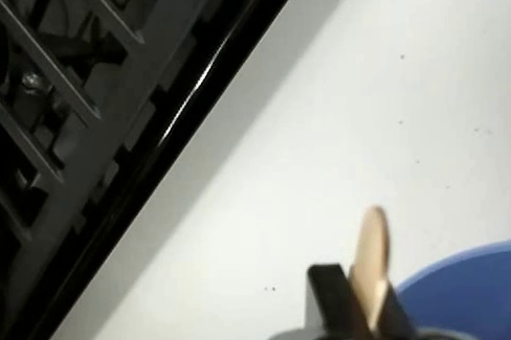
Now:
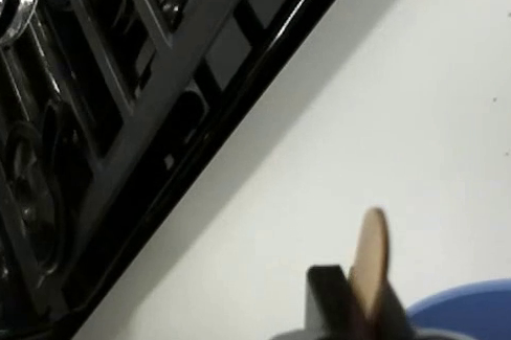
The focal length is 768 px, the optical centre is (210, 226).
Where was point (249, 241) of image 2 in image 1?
[189, 276]
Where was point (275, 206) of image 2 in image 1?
[212, 241]
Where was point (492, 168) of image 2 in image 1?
[407, 176]
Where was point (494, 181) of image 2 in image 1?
[410, 185]
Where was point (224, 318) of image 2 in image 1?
out of view
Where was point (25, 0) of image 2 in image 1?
out of view
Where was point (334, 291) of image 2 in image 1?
on the gripper
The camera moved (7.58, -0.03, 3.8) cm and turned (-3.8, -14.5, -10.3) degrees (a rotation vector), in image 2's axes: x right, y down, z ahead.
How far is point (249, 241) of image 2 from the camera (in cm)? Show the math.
Same point in image 1: (189, 276)
Lens distortion: small
Corrected for the turn = (189, 276) rotated by (3.8, 14.5, 10.3) degrees = (381, 239)
Shift in x = 381 − 249 = 132 px
Pixels from centre = 381 − 210 = 171 px
Depth = (focal length × move right − pixels from centre × move ahead) / shift = (768 × 7.58 − 171 × 3.8) / 132 = (5821.44 − 649.8) / 132 = 5171.64 / 132 = 39.2 cm
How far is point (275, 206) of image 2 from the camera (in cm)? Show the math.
Same point in image 1: (212, 241)
Lens distortion: small
Corrected for the turn = (212, 241) rotated by (3.8, 14.5, 10.3) degrees = (412, 208)
Shift in x = 412 − 275 = 137 px
Pixels from centre = 412 − 210 = 202 px
Depth = (focal length × move right − pixels from centre × move ahead) / shift = (768 × 7.58 − 202 × 3.8) / 137 = (5821.44 − 767.6) / 137 = 5053.84 / 137 = 36.9 cm
